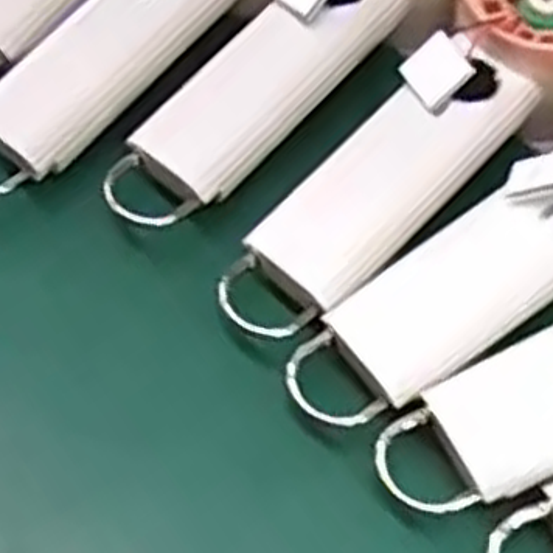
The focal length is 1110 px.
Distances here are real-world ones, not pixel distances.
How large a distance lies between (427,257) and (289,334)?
0.055m

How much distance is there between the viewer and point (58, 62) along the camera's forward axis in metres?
0.409

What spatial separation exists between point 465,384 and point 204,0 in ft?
0.587

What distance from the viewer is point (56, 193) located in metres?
0.402

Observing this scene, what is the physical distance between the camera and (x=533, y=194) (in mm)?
373

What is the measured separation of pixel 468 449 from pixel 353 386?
0.138 feet

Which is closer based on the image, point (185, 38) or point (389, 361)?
point (389, 361)

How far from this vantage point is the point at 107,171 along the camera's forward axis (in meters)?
0.404

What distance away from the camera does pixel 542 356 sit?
362 mm

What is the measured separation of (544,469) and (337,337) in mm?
77

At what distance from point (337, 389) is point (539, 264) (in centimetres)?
7.9

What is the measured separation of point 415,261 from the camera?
0.380 meters

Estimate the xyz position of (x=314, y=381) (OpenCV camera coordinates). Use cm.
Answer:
(1.2, 3.4, 36.6)

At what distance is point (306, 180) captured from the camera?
393mm

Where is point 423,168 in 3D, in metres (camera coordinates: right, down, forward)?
(0.052, -0.038, 0.393)

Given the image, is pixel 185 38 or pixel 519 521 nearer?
pixel 519 521

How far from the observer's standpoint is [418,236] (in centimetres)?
38.5

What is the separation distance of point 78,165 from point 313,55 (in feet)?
0.316

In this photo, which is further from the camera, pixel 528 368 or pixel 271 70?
pixel 271 70

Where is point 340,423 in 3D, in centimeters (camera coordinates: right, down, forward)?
(2.1, 4.7, 35.9)

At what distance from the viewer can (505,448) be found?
0.349m
